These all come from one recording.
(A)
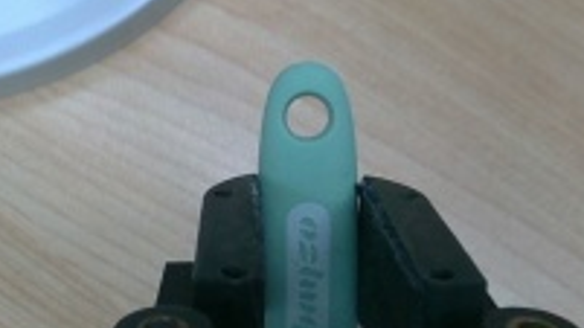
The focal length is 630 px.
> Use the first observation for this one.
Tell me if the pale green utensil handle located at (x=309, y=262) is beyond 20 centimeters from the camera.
no
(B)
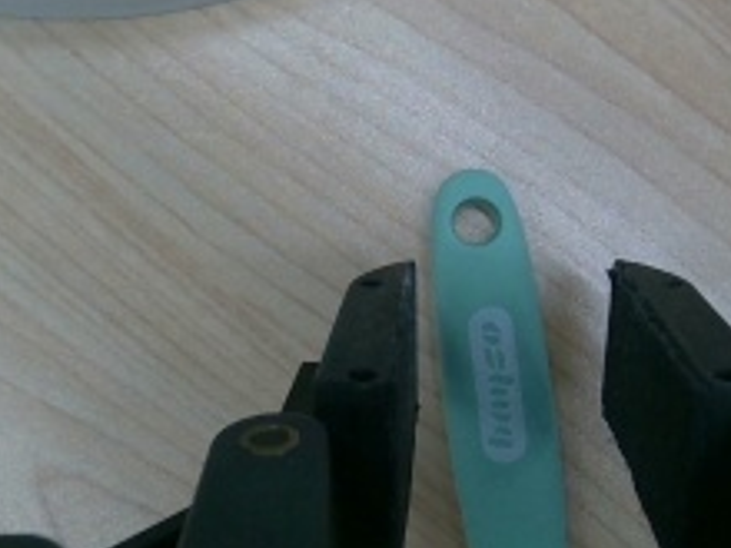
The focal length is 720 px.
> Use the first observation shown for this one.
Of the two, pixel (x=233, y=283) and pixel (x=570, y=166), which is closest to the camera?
pixel (x=233, y=283)
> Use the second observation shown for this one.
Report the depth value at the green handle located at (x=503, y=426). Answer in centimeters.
Around 11.6 centimeters.
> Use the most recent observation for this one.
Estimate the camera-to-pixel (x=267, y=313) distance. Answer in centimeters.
Around 12.5 centimeters.
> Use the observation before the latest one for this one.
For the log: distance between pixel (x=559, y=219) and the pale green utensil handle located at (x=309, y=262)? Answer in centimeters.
Roughly 9.8 centimeters in a straight line.
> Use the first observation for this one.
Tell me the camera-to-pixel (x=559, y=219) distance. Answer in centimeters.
17.4 centimeters or so.
